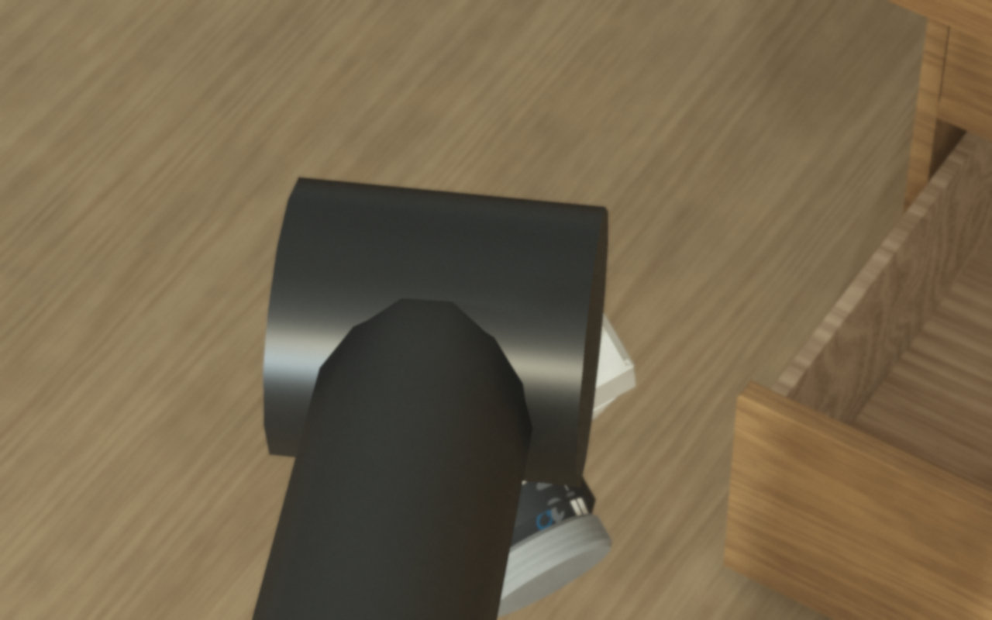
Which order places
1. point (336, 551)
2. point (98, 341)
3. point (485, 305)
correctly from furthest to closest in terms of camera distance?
point (98, 341), point (485, 305), point (336, 551)

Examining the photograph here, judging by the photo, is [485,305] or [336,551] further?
[485,305]

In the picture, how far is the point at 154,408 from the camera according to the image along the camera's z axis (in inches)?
68.92

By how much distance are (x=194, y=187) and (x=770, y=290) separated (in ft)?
1.003

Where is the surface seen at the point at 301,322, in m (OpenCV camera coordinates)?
(-0.062, 0.004, 1.126)

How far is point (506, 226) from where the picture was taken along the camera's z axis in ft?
3.733

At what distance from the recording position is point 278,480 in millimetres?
1720

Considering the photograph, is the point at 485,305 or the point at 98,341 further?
the point at 98,341

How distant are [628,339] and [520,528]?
0.407 m

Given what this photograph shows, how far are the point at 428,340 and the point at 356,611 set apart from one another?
0.420 ft

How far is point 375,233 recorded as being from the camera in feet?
3.726

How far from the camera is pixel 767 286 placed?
5.926 feet

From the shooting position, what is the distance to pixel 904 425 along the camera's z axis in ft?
5.664

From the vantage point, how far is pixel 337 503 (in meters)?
1.048

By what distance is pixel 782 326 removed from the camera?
1788 mm

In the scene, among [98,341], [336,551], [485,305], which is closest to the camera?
[336,551]

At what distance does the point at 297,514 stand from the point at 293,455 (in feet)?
0.341

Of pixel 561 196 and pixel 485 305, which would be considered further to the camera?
pixel 561 196

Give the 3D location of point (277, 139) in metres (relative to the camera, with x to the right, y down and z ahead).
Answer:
(-0.116, -0.090, 1.875)

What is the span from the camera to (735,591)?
65.97 inches

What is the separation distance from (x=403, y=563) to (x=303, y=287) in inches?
5.30

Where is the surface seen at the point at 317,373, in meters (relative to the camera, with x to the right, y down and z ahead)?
(-0.057, 0.020, 1.128)

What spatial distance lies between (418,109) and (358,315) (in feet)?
2.539
